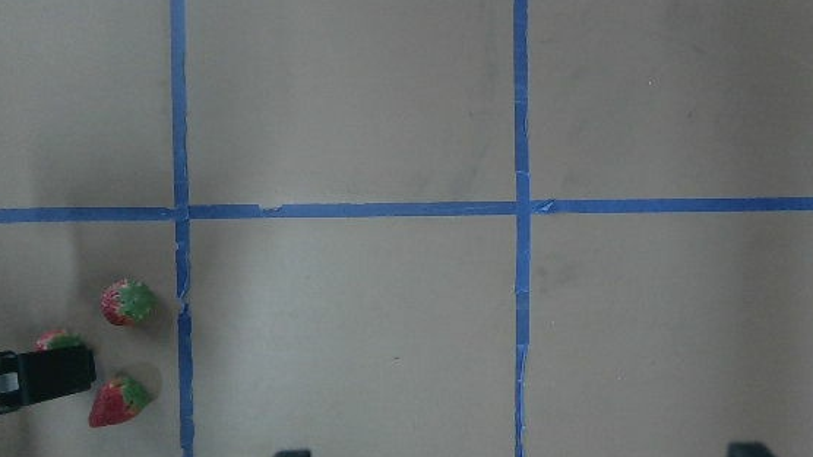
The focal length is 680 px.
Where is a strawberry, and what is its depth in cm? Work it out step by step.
Pixel: (122, 397)
Edges: (103, 387), (126, 419)
Span in pixels = sqrt((126 - 103)^2 + (419 - 387)^2) = 39 px
True span: about 2.7 cm
Depth = focal length * true span / span in pixels = 680 * 2.7 / 39 = 47.1 cm
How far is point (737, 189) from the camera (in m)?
0.503
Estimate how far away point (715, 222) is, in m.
0.504
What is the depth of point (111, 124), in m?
0.477
